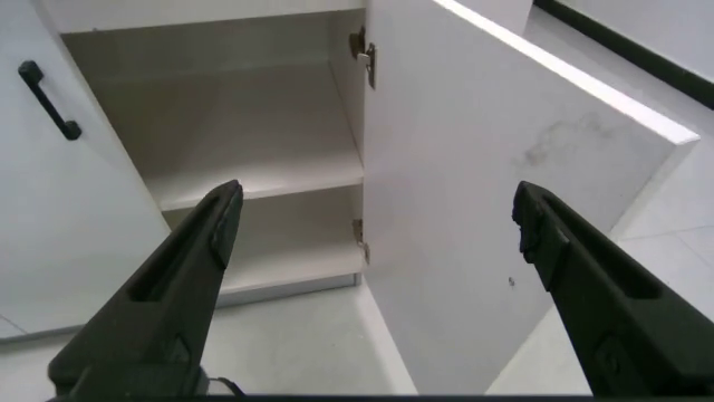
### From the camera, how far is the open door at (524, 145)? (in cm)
Roughly 25.7 cm.

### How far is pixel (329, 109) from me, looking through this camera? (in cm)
I'd say 80.5 cm.

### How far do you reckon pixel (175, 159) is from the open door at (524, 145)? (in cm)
That's roughly 64.6 cm.

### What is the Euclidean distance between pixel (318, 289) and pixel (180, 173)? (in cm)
approx 44.9 cm

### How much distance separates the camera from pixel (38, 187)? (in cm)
53.3 cm or so.

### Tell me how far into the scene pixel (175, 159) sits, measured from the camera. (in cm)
The camera is 70.2 cm from pixel (175, 159).

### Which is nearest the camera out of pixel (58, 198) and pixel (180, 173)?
It's pixel (58, 198).

